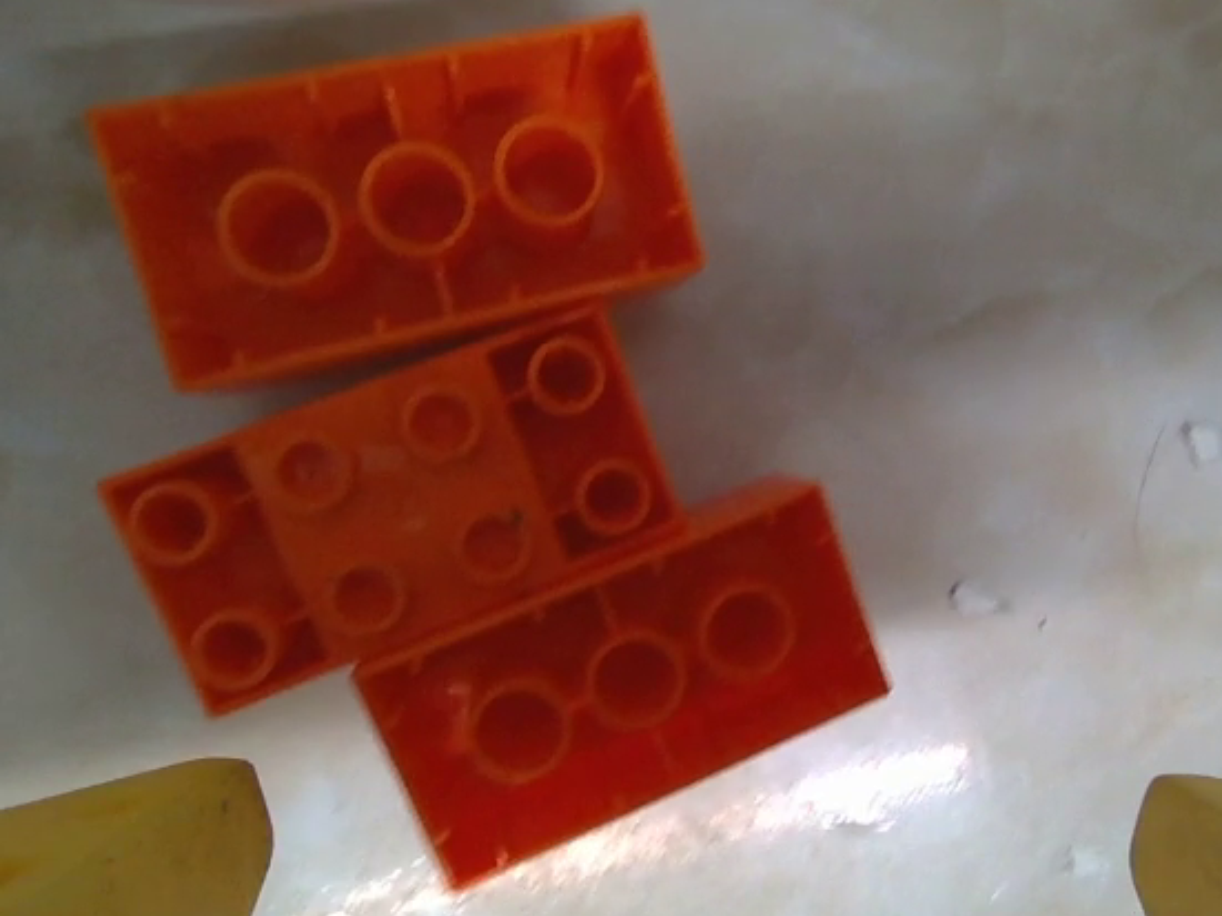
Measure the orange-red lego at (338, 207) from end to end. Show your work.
True span ~ 6.2 cm
Edge pixels: (136, 256), (669, 129)
Span in pixels = sqrt((669 - 136)**2 + (256 - 129)**2) = 548 px
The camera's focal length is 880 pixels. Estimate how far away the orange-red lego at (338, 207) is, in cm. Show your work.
Distance from the camera = focal length * true span / span in pixels = 880 * 6.2 / 548 = 10.0 cm
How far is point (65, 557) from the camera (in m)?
0.117
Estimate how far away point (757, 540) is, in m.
0.117
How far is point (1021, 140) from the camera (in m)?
0.141
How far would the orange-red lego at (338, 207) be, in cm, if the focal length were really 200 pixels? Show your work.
Distance from the camera = focal length * true span / span in pixels = 200 * 6.2 / 548 = 2.3 cm
